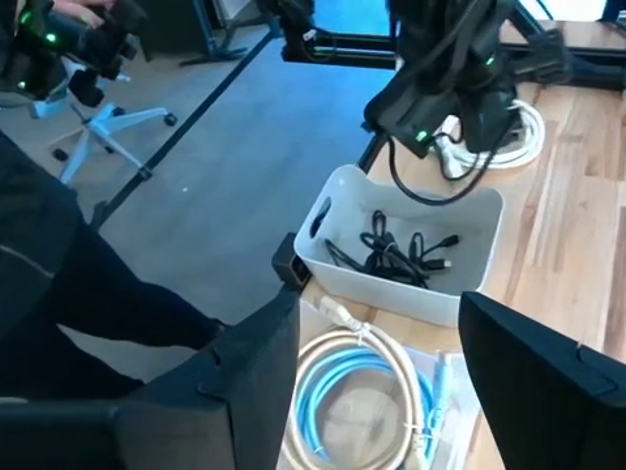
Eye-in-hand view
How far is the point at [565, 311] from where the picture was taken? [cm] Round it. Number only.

42

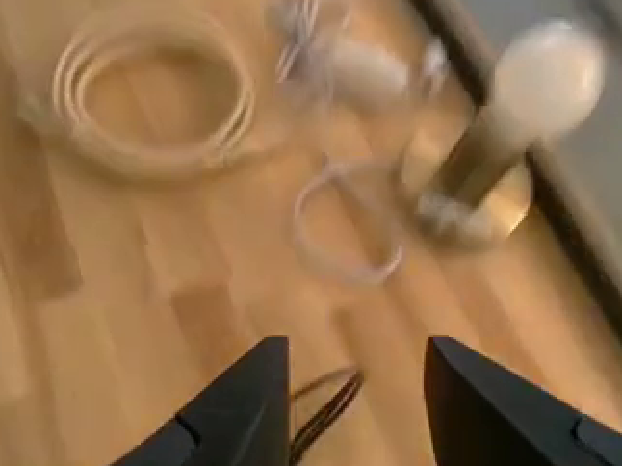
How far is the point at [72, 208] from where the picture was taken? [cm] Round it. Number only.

40

